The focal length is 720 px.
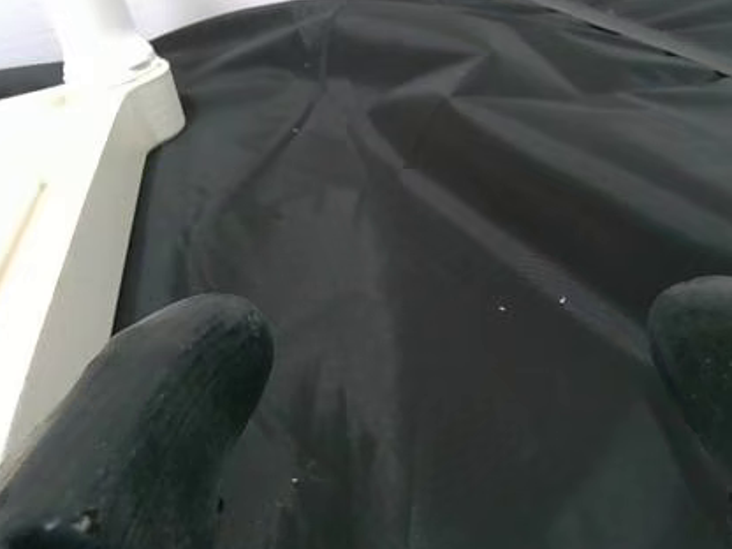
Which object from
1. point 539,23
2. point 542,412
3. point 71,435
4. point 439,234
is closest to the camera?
point 71,435

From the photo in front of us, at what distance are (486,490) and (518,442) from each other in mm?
16

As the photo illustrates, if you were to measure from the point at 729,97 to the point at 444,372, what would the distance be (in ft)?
0.624

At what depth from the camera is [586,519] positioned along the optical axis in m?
0.161

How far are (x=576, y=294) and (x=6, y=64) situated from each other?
1.359 feet

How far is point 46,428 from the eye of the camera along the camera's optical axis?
7.0 cm

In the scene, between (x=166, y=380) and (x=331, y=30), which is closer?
(x=166, y=380)

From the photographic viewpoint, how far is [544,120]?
28.9 cm

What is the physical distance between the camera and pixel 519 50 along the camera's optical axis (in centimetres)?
37.5

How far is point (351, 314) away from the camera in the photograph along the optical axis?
9.29 inches

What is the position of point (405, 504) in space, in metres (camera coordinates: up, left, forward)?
(-0.056, -0.010, 0.176)

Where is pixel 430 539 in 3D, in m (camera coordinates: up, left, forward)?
(-0.061, -0.015, 0.167)

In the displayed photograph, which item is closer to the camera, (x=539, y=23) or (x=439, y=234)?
(x=439, y=234)

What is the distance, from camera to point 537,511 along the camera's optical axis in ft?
0.545

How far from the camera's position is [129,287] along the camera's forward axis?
0.272m

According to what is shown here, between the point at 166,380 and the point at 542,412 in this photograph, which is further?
the point at 542,412

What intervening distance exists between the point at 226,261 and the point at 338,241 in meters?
0.044

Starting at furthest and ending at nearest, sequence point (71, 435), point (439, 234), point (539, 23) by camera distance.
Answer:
point (539, 23) > point (439, 234) > point (71, 435)

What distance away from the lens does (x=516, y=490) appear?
0.172 meters

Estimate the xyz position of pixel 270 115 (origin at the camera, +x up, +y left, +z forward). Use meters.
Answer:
(0.085, 0.051, 0.378)

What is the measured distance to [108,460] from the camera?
66mm

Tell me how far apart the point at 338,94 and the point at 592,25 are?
0.159 m

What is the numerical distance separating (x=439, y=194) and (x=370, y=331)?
8.0 cm
